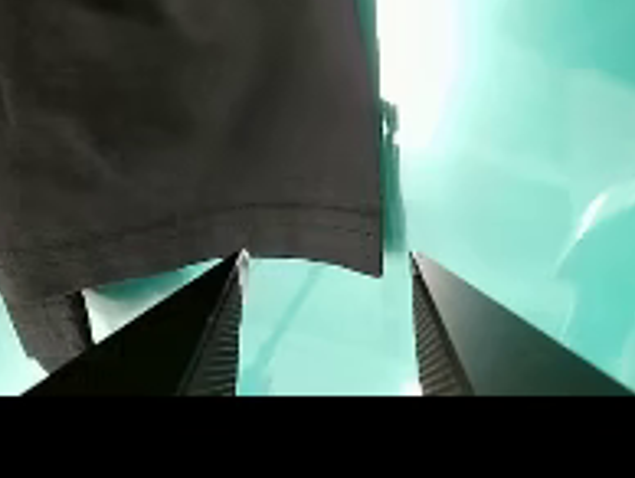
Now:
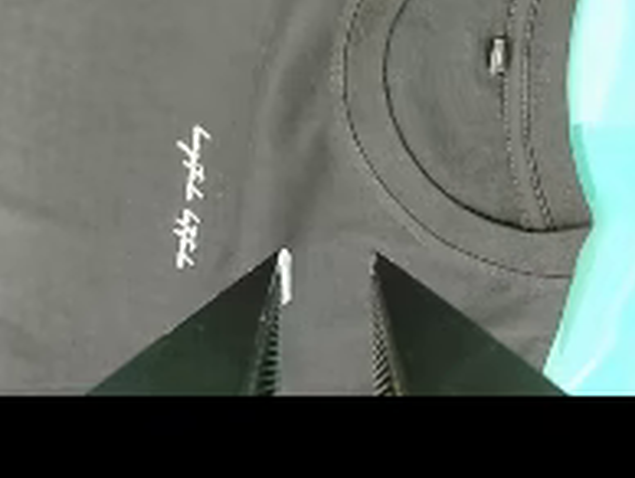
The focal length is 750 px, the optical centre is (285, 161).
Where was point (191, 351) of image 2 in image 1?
on the gripper
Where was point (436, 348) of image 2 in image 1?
on the gripper
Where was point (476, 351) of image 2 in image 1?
on the gripper
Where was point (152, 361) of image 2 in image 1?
on the gripper
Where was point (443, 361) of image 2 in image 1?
on the gripper
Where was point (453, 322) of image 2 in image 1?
on the gripper
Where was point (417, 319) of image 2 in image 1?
on the gripper
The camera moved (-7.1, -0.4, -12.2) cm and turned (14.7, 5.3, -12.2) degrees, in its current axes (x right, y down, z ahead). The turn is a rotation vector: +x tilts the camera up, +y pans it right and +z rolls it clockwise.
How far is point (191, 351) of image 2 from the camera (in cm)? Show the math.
Match in image 1: it moves with the camera, so can't triangulate
Estimated depth ≈ 11.6 cm
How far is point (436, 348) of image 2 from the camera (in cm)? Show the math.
Match in image 1: it moves with the camera, so can't triangulate
Estimated depth ≈ 11.5 cm
